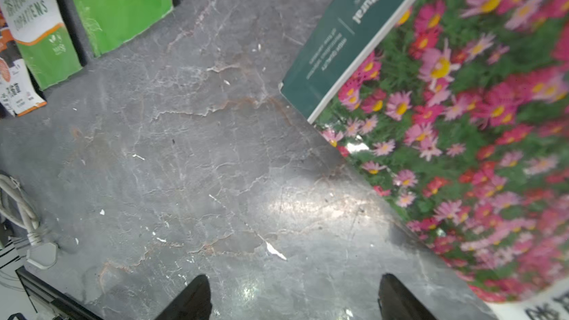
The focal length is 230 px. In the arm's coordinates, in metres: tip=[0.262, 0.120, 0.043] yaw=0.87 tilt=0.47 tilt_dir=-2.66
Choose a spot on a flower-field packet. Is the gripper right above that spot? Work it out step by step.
Flower-field packet: at (458, 75)
Where the gripper would land: (326, 234)
Error right in the picture ≈ 0.048 m
Error up in the picture ≈ 0.078 m
Picture right, in the arm's axes = (cos(yaw), sin(yaw)) = (cos(0.87), sin(0.87)) = (0.645, 0.764)
Picture up, in the arm's axes = (-sin(yaw), cos(yaw)) = (-0.764, 0.645)
Move = error right × picture right + error up × picture up = 0.048 × (0.645, 0.764) + 0.078 × (-0.764, 0.645) = (-0.029, 0.087) m
Target = tip + move = (0.262, 0.120) + (-0.029, 0.087) = (0.233, 0.207) m
Length of the move = √((-0.029)² + 0.087²) = 0.092 m
Lined up (within 0.02 m)? 0.092 ≥ 0.02, so no
